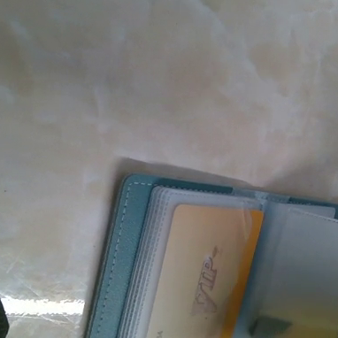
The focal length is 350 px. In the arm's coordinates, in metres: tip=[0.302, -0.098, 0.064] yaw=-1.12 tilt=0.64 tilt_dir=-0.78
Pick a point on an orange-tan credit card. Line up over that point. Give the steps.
Orange-tan credit card: at (202, 297)
Where the gripper would land: (93, 245)
Gap right in the picture ≈ 0.045 m
Gap up in the picture ≈ -0.032 m
Picture right, in the arm's axes = (cos(yaw), sin(yaw)) = (cos(-1.12), sin(-1.12)) = (0.436, -0.900)
Picture up, in the arm's axes = (-sin(yaw), cos(yaw)) = (0.900, 0.436)
Move = gap right × picture right + gap up × picture up = 0.045 × (0.436, -0.900) + (-0.032) × (0.900, 0.436) = (-0.009, -0.054) m
New position = tip + move = (0.302, -0.098) + (-0.009, -0.054) = (0.293, -0.152) m
Length of the move = √((-0.009)² + (-0.054)²) = 0.055 m
Lined up already (within 0.02 m)? 0.055 ≥ 0.02, so no
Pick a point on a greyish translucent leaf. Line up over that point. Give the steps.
Greyish translucent leaf: at (325, 271)
Where the gripper would land: (93, 245)
Gap right in the picture ≈ 0.105 m
Gap up in the picture ≈ -0.028 m
Picture right, in the arm's axes = (cos(yaw), sin(yaw)) = (cos(-1.12), sin(-1.12)) = (0.436, -0.900)
Picture up, in the arm's axes = (-sin(yaw), cos(yaw)) = (0.900, 0.436)
Move = gap right × picture right + gap up × picture up = 0.105 × (0.436, -0.900) + (-0.028) × (0.900, 0.436) = (0.021, -0.107) m
New position = tip + move = (0.302, -0.098) + (0.021, -0.107) = (0.323, -0.205) m
Length of the move = √(0.021² + (-0.107)²) = 0.109 m
Lined up already (within 0.02 m)? 0.109 ≥ 0.02, so no
